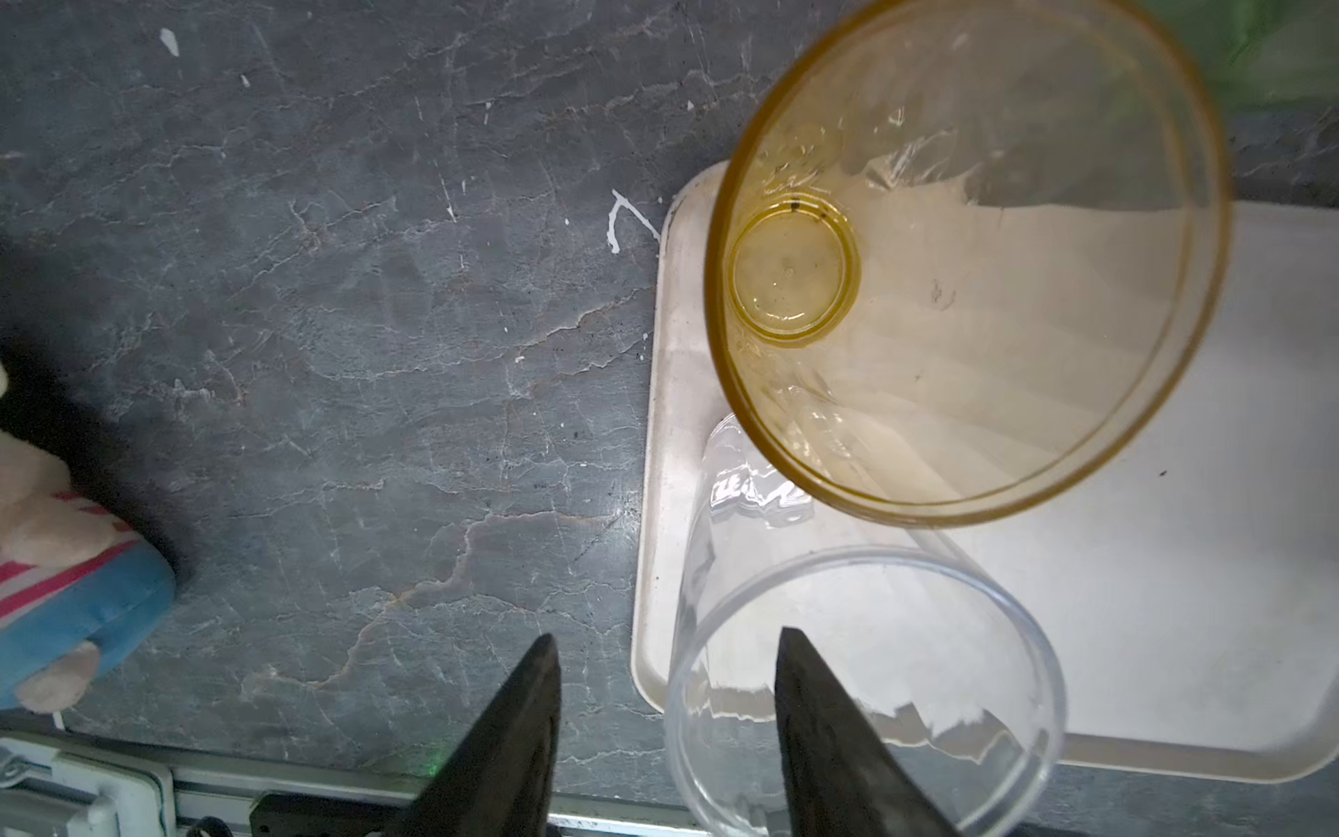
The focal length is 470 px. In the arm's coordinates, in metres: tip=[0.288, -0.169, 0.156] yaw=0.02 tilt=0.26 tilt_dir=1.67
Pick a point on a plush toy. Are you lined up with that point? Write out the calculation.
Plush toy: at (114, 568)
Going straight down, the gripper lands at: (669, 646)
Offset right in the picture ≈ -0.273 m
Offset up in the picture ≈ -0.051 m, after correcting for the viewing angle (in raw pixels, the point is above the landing spot)
Picture right, in the arm's axes = (cos(yaw), sin(yaw)) = (cos(0.02), sin(0.02)) = (1.000, 0.020)
Picture up, in the arm's axes = (-sin(yaw), cos(yaw)) = (-0.020, 1.000)
Move = offset right · picture right + offset up · picture up = -0.273 · (1.000, 0.020) + (-0.051) · (-0.020, 1.000) = (-0.272, -0.056) m
Target = tip + move = (0.288, -0.169) + (-0.272, -0.056) = (0.016, -0.225) m
Distance to move = √((-0.272)² + (-0.056)²) = 0.278 m
Lined up (within 0.02 m)? 0.278 ≥ 0.02, so no
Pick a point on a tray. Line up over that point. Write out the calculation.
Tray: at (1174, 570)
Going straight down, the gripper lands at: (669, 646)
Offset right in the picture ≈ 0.254 m
Offset up in the picture ≈ -0.062 m, after correcting for the viewing angle (in raw pixels, the point is above the landing spot)
Picture right, in the arm's axes = (cos(yaw), sin(yaw)) = (cos(0.02), sin(0.02)) = (1.000, 0.020)
Picture up, in the arm's axes = (-sin(yaw), cos(yaw)) = (-0.020, 1.000)
Move = offset right · picture right + offset up · picture up = 0.254 · (1.000, 0.020) + (-0.062) · (-0.020, 1.000) = (0.255, -0.057) m
Target = tip + move = (0.288, -0.169) + (0.255, -0.057) = (0.543, -0.226) m
Distance to move = √(0.255² + (-0.057)²) = 0.261 m
Lined up already (within 0.02 m)? 0.261 ≥ 0.02, so no
